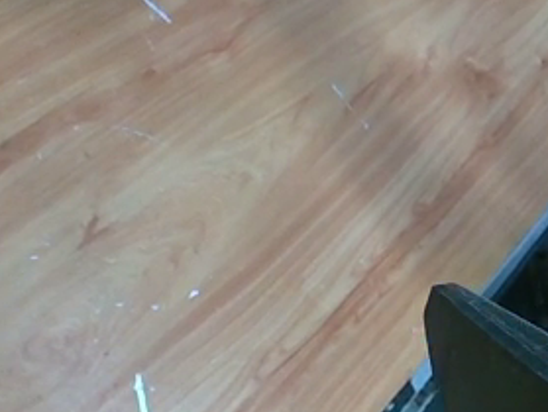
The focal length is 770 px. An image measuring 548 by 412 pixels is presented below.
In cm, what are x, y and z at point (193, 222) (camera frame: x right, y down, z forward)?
(-5.0, 1.0, 46.4)

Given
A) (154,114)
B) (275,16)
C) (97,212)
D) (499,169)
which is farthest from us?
(499,169)

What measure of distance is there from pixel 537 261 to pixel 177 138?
0.290 metres

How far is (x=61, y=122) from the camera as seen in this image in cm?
43.7

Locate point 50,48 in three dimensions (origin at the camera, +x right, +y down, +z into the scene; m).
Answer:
(-0.134, -0.094, 0.446)

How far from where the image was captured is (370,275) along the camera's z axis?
0.522 m

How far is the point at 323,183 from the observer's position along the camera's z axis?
0.523m

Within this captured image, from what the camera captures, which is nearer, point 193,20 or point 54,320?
point 54,320

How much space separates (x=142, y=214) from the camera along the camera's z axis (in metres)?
0.448

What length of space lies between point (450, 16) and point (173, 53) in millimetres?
261

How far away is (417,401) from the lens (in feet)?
1.689

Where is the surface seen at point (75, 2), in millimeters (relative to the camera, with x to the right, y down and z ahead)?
(-123, -126, 463)

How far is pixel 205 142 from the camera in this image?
484 millimetres

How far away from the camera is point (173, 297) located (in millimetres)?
444

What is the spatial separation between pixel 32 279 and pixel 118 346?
0.197 ft

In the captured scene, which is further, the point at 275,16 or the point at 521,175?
the point at 521,175

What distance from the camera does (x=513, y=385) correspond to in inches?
4.32

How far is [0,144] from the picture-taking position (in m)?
0.415

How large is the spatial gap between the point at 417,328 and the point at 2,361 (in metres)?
0.276

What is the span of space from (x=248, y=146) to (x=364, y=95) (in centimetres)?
11.2

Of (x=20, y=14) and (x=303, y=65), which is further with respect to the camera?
(x=303, y=65)

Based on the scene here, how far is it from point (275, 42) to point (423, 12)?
15.1 centimetres

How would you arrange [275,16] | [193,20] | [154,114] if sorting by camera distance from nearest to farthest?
[154,114] → [193,20] → [275,16]
